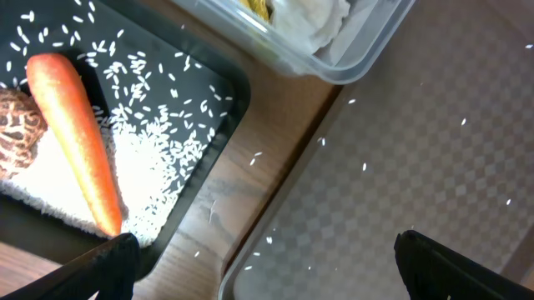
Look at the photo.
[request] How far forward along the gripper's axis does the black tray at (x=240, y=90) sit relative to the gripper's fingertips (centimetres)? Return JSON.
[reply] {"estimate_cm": 15.9}
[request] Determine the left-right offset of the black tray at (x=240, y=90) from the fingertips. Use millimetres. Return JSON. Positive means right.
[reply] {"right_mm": -24}
